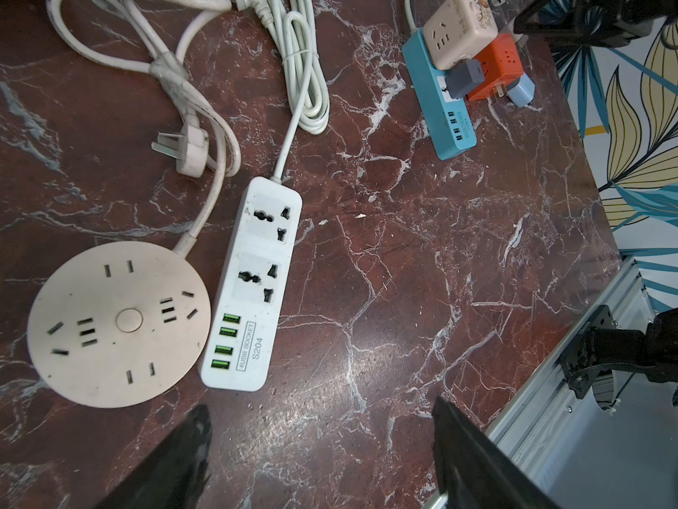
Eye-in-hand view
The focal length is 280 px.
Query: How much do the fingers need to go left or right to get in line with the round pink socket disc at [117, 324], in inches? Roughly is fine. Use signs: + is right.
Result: -5
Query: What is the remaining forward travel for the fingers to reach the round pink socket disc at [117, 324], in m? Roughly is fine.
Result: 0.08
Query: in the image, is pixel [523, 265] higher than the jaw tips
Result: yes
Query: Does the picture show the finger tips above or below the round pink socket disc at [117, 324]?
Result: below
